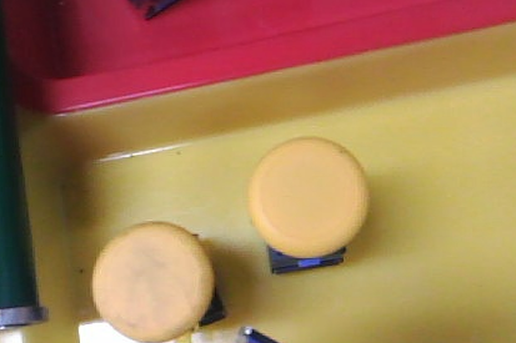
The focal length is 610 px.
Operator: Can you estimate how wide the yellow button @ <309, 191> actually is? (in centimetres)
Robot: approx. 3.7 cm
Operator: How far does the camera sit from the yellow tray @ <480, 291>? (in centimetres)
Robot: approx. 25.8 cm
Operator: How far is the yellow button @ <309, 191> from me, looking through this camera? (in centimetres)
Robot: approx. 19.1 cm
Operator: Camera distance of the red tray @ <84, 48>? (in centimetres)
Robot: approx. 28.3 cm
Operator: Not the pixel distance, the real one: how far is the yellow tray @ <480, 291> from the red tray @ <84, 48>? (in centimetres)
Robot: approx. 20.5 cm
